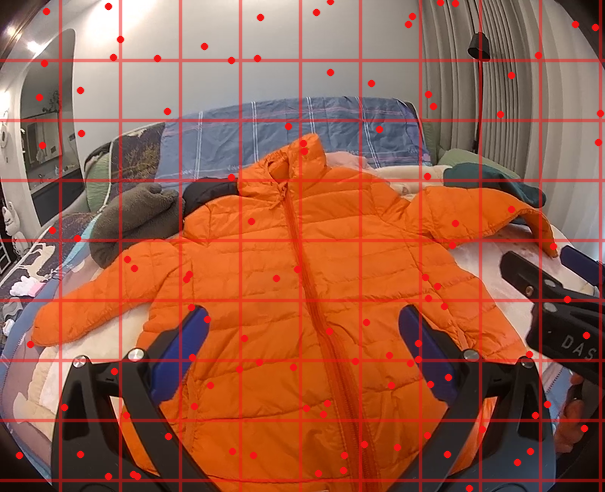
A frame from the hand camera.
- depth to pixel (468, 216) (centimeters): 28.2
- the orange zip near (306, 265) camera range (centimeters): 30.0
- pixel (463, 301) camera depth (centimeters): 19.3
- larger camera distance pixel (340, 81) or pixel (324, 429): pixel (340, 81)
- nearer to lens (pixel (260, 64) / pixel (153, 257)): pixel (153, 257)
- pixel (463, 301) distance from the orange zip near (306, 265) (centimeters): 19.8
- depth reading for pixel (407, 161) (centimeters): 114.8
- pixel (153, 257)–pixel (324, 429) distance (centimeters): 34.4
